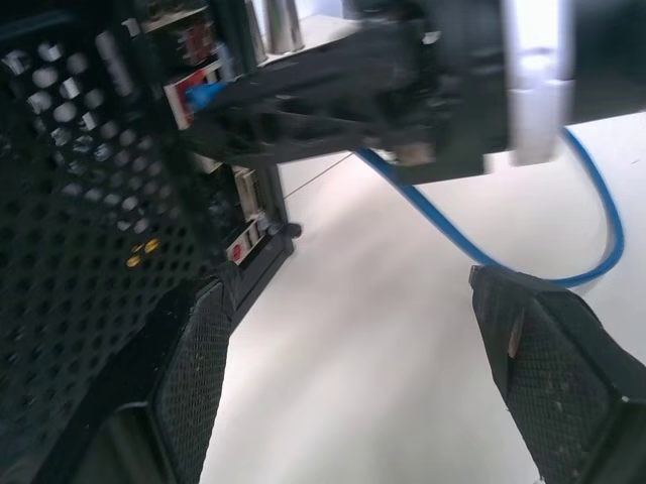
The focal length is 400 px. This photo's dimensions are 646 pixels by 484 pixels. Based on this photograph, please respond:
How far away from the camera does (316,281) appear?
0.815ft

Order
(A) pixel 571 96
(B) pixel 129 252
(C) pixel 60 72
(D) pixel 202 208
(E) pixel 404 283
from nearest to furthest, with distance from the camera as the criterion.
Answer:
(A) pixel 571 96 → (C) pixel 60 72 → (B) pixel 129 252 → (D) pixel 202 208 → (E) pixel 404 283

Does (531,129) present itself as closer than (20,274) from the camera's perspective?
Yes

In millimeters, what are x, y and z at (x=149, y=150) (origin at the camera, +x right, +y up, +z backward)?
(-66, 35, -150)

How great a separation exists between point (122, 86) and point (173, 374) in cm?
11.3

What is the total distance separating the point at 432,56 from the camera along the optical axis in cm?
9.1

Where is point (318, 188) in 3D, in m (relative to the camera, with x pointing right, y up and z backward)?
(-0.004, 0.044, -0.315)

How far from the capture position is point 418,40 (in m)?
0.09

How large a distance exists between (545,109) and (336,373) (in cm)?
15.2

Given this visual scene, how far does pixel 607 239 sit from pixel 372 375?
0.17m

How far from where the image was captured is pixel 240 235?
0.716 ft

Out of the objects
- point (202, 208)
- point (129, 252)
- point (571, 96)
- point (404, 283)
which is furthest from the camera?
point (404, 283)

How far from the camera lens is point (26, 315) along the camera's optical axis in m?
0.12

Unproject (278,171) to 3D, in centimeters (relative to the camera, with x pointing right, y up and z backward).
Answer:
(-2.6, 4.2, -23.4)

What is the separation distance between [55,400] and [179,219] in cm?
8.0

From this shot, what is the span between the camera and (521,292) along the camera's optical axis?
0.08 meters

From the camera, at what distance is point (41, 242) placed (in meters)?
0.12

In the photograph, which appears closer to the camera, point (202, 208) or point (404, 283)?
point (202, 208)

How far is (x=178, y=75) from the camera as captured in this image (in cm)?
15.4

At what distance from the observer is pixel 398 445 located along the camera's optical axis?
169mm

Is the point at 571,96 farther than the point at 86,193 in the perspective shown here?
No

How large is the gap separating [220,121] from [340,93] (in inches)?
1.73

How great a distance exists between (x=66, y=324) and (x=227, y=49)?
0.13 m
